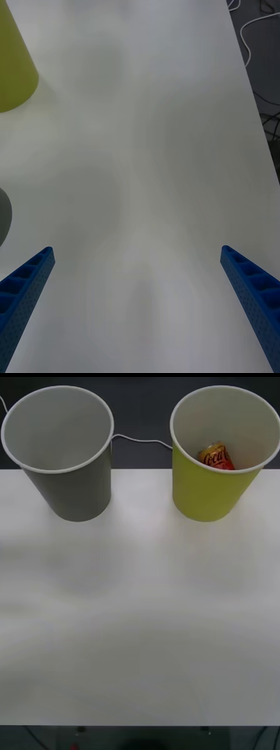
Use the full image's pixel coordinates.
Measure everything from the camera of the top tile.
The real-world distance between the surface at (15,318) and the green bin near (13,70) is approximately 17.5 inches.
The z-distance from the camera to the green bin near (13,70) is 16.3 inches.
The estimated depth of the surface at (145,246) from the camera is 13.8 inches.
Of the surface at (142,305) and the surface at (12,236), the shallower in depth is the surface at (142,305).
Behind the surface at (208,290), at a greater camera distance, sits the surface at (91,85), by 6.3 inches.
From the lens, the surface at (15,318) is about 4.3 inches away.
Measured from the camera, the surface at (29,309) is 4.9 inches away.
